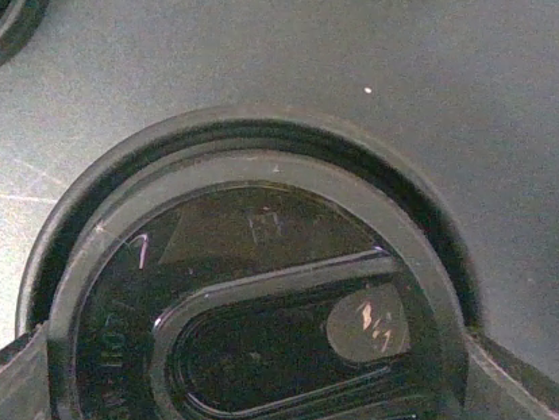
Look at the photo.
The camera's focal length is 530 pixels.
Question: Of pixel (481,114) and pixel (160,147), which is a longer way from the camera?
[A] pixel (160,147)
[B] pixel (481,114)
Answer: [B]

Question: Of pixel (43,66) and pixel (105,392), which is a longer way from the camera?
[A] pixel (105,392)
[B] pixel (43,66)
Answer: [B]

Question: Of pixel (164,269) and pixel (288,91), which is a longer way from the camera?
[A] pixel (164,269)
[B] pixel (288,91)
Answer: [B]

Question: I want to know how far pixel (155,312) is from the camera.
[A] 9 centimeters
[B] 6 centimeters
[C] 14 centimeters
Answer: [A]

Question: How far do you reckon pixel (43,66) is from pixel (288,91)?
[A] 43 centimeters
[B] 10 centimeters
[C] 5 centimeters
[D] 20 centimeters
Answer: [B]

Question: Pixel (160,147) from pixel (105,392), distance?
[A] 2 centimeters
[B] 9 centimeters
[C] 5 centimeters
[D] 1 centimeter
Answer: [C]

